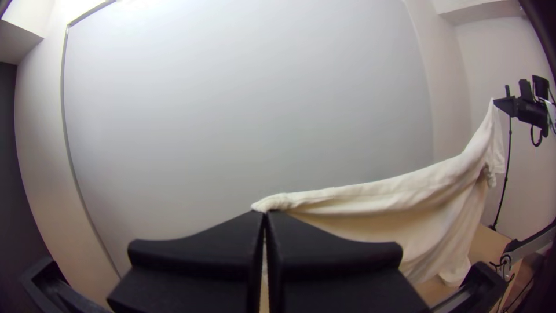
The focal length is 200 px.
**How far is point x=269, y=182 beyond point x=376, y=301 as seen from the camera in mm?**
689 mm

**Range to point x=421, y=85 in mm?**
708 mm

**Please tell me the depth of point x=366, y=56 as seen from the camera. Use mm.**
654 mm

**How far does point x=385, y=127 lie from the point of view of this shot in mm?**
725 mm

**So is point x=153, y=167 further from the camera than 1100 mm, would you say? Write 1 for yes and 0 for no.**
0

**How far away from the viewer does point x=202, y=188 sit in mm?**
678 mm

